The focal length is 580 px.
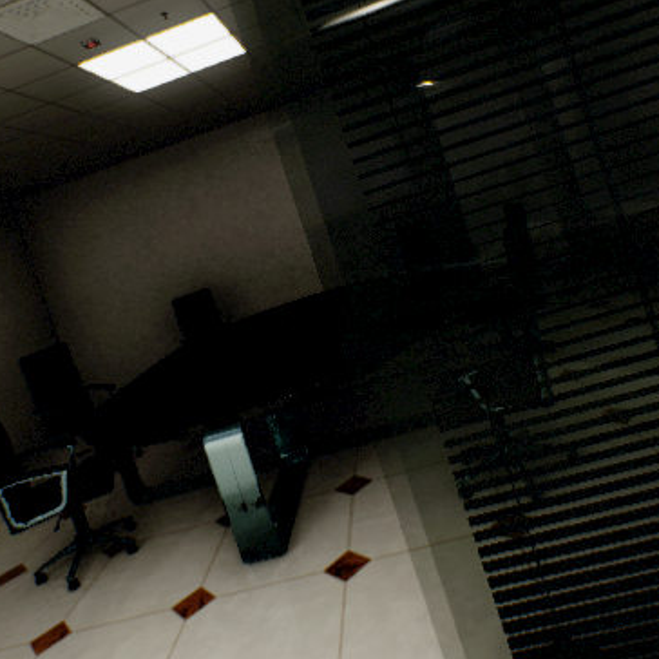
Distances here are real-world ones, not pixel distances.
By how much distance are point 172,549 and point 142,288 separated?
15.1 ft

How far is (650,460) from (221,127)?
21.5ft

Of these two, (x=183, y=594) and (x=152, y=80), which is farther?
(x=152, y=80)

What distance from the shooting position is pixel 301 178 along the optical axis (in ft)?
22.8

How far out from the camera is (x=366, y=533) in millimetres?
3001

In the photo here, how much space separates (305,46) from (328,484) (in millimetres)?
3559

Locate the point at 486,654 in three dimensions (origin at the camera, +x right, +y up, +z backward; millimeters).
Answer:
(501, -1027, -2091)

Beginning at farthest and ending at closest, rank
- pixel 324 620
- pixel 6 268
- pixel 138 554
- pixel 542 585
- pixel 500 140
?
pixel 6 268 → pixel 500 140 → pixel 138 554 → pixel 324 620 → pixel 542 585

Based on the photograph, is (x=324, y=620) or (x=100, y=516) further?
(x=100, y=516)

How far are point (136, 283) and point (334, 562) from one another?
5.47 metres

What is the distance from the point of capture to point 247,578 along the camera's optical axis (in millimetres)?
2957

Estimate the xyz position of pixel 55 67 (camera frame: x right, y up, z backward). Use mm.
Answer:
(-1807, 1726, -3518)

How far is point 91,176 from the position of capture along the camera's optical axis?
7146mm

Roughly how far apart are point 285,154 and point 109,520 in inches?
177

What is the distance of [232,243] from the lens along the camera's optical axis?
23.6ft

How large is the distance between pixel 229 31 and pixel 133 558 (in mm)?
3463

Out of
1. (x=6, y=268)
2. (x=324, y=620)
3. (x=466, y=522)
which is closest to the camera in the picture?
(x=324, y=620)

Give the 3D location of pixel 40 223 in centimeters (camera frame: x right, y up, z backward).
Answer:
(-380, 143, -733)

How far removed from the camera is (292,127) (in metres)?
6.82

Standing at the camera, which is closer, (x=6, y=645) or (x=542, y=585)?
(x=542, y=585)

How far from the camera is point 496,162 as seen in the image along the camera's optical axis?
20.8ft

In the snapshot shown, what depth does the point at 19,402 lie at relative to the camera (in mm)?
6664

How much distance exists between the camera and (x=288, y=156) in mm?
6899
